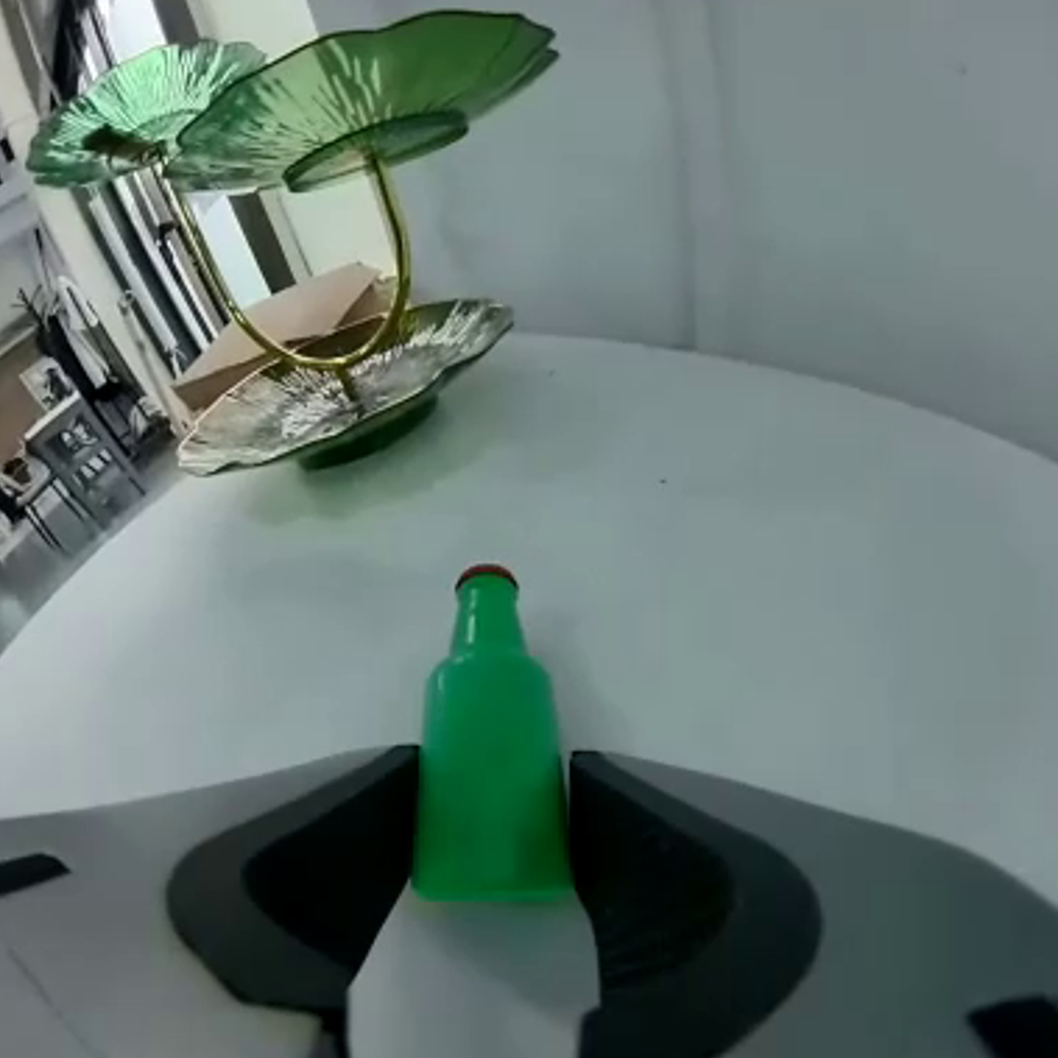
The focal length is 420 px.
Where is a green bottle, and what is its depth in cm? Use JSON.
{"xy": [492, 763], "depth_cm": 9.1}
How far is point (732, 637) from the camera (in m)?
0.134
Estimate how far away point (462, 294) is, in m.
0.454
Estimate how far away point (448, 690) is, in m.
0.101
